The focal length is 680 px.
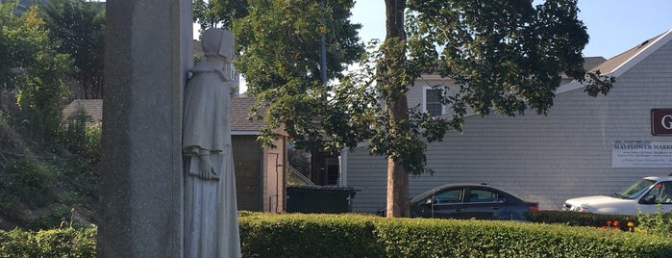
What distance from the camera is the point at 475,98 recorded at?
480 inches

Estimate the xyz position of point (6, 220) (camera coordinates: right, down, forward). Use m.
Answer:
(-5.94, 1.65, 12.27)

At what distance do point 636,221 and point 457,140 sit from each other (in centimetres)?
919

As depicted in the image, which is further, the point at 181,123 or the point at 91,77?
the point at 91,77

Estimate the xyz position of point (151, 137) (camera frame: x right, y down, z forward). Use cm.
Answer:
(-120, 5, 443)

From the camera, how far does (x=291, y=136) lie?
1215 cm

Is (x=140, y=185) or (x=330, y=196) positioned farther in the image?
(x=330, y=196)

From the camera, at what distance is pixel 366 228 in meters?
9.57

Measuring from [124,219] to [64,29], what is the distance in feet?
104

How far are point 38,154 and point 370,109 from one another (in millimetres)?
9288

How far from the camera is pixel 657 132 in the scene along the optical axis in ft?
71.6

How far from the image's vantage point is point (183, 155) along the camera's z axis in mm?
4613

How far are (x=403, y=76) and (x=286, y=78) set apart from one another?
297 centimetres

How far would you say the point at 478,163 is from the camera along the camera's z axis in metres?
22.2

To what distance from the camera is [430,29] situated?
12.3 meters

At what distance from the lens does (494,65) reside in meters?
11.8

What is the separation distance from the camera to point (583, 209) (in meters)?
17.8

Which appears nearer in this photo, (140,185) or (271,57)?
(140,185)

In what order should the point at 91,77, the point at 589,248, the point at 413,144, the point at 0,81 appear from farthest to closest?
1. the point at 91,77
2. the point at 0,81
3. the point at 413,144
4. the point at 589,248

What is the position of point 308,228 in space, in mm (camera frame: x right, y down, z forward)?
(-389, 1389, 9500)

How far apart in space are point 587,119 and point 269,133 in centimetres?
1332

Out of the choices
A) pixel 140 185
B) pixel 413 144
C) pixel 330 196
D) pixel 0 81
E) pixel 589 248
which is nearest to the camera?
pixel 140 185

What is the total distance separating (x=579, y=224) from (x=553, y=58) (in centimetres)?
436
